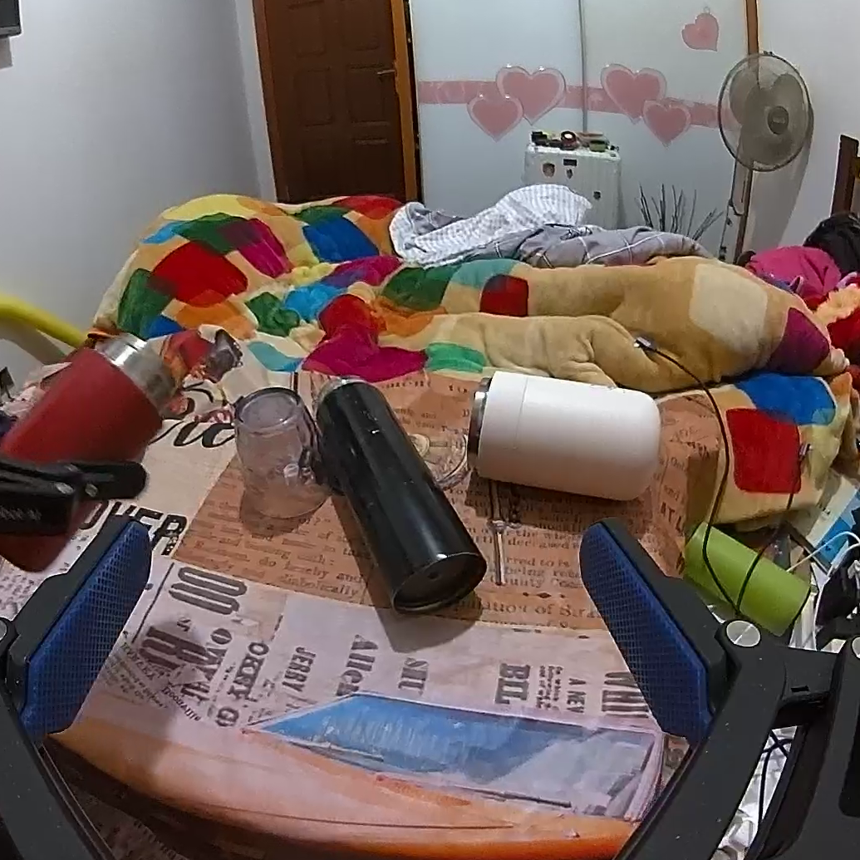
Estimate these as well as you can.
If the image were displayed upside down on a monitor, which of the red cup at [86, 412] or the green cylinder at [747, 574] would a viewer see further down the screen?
The red cup.
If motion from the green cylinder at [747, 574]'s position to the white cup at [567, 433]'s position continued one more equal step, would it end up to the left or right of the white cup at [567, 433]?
Left.
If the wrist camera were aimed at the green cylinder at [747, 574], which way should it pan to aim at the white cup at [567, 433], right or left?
Left.
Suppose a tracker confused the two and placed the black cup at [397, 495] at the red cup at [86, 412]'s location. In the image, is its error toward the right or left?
Left.
